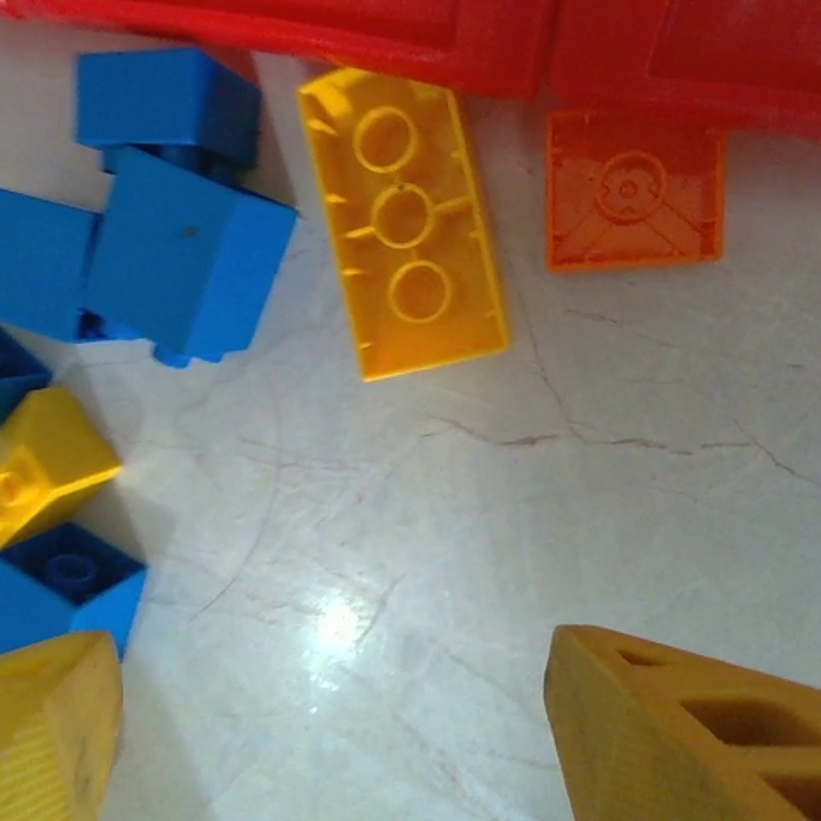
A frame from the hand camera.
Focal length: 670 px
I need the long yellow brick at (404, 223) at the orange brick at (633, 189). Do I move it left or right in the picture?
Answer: right
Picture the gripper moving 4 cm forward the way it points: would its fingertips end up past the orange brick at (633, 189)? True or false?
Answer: false
